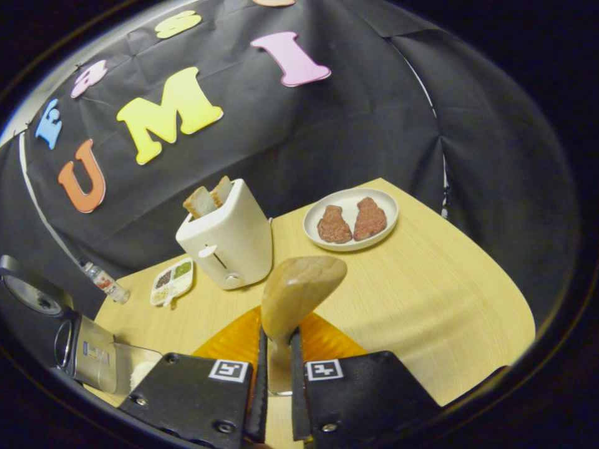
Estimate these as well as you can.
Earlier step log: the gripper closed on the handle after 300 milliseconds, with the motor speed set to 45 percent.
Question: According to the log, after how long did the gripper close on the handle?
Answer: 300 milliseconds

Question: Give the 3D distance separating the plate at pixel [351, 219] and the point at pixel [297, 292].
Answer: 361 millimeters

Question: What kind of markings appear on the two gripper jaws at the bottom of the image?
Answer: Black-and-white square marker patterns

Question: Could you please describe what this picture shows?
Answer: A gripper holds an object with a wooden handle above a light wooden table bearing kitchen items and food, with colourful letters on a black cloth backdrop.

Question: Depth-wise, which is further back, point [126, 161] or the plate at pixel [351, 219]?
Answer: point [126, 161]

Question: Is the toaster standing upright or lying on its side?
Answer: Standing upright

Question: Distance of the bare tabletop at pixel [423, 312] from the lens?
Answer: 202 millimeters

